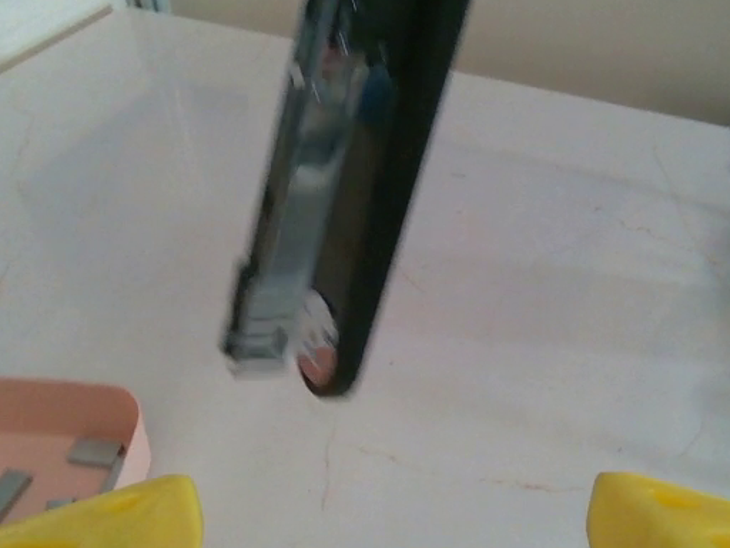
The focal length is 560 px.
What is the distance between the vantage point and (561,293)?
37.8 cm

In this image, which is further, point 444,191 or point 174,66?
point 174,66

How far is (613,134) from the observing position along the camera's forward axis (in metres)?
0.520

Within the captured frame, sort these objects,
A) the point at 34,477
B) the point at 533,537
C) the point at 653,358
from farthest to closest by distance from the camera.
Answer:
1. the point at 653,358
2. the point at 34,477
3. the point at 533,537

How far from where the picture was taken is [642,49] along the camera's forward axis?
571mm

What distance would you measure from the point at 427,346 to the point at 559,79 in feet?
1.378

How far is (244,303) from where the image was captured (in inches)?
6.18

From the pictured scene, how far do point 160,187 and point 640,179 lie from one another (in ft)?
1.312

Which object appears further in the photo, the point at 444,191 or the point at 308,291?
the point at 444,191

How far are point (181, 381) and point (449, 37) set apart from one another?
0.261 metres

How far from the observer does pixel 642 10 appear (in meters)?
0.550

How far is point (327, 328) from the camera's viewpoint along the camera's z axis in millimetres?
169

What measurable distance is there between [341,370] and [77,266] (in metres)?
0.295

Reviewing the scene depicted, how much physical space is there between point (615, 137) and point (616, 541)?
1.659 feet

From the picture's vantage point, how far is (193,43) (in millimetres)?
640

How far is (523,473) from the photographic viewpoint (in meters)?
0.288

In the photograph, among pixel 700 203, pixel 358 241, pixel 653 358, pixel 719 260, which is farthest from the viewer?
pixel 700 203

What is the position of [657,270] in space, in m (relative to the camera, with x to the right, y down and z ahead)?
(0.211, -0.003, 0.394)

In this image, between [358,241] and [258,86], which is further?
[258,86]

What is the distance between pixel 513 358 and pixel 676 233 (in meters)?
0.191

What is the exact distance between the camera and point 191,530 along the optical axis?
0.091 m

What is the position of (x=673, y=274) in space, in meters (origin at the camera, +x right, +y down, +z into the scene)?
(0.221, 0.001, 0.392)

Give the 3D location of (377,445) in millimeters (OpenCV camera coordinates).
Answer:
(7, 93, 299)
